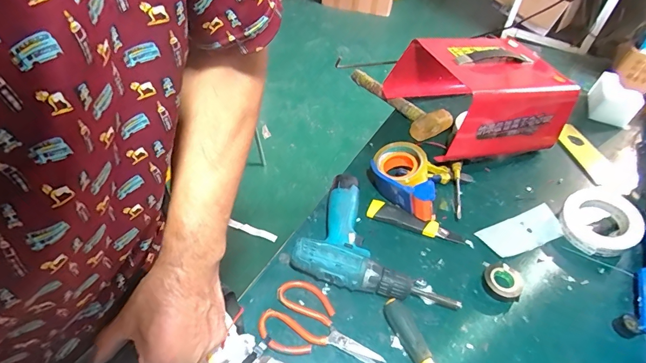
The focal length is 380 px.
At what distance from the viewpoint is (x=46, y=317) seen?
0.256 m

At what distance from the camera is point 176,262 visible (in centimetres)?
35.6

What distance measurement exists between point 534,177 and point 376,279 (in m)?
0.473

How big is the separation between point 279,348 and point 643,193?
0.802m

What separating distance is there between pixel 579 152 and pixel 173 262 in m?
0.933

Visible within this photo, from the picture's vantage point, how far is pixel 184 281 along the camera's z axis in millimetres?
358

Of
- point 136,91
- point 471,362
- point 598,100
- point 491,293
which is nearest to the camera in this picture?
point 136,91

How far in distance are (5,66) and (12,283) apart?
118 mm

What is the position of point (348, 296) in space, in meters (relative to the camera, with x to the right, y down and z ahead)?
(0.039, 0.178, 0.593)

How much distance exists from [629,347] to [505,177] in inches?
14.46

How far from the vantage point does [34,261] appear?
8.08 inches

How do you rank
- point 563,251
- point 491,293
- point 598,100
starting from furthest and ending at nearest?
1. point 598,100
2. point 563,251
3. point 491,293

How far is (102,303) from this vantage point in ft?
1.109

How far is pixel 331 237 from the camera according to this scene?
2.060 ft

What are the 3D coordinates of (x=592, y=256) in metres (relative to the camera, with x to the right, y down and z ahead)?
(0.475, 0.132, 0.679)

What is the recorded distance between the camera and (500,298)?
23.90 inches

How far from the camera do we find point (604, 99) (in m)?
0.983

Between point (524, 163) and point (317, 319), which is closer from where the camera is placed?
point (317, 319)

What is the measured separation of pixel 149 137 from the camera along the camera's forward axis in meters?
0.262

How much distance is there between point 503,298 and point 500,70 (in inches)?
18.61

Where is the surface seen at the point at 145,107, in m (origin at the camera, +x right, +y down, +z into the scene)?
(-0.114, -0.048, 0.247)

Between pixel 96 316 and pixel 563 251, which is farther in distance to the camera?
pixel 563 251

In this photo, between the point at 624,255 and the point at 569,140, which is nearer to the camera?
the point at 624,255
